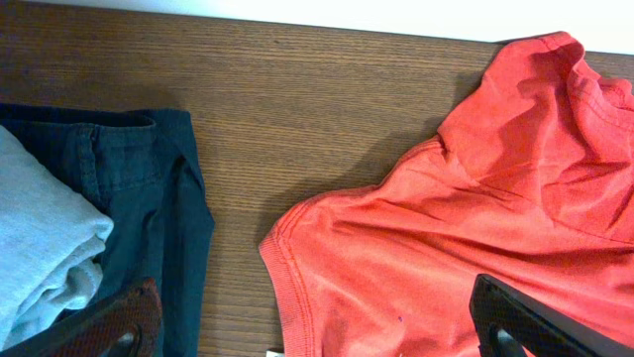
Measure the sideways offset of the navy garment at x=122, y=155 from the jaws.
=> Left by 11.5cm.
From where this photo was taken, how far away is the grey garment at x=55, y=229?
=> ~15.6cm.
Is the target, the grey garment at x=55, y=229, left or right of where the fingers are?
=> Left.
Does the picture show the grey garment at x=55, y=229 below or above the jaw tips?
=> Above.
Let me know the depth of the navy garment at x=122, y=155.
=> ~18.8cm.
